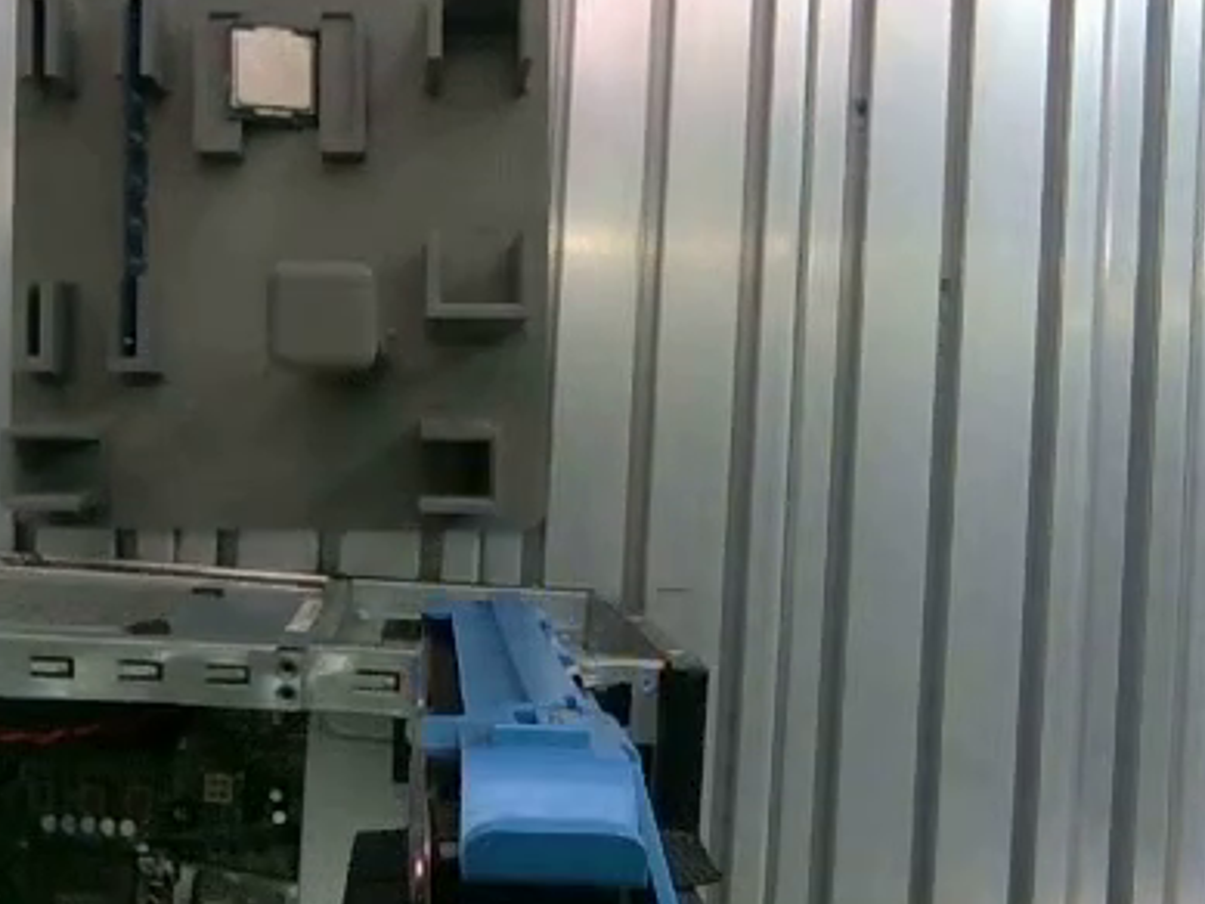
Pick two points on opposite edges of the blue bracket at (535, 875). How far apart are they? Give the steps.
True size ≈ 2.1 cm
Edge pixels: (462, 882), (666, 864)
Apparent size = sqrt((666 - 462)^2 + (882 - 864)^2) = 205 px
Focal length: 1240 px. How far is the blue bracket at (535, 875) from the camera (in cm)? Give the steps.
Distance from the camera = focal length * true size / apparent size = 1240 * 2.1 / 205 = 12.7 cm
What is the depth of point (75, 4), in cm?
47.5
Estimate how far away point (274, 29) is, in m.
0.469
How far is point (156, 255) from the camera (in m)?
0.475
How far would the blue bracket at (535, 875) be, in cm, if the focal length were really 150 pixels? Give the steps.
Distance from the camera = focal length * true size / apparent size = 150 * 2.1 / 205 = 1.5 cm
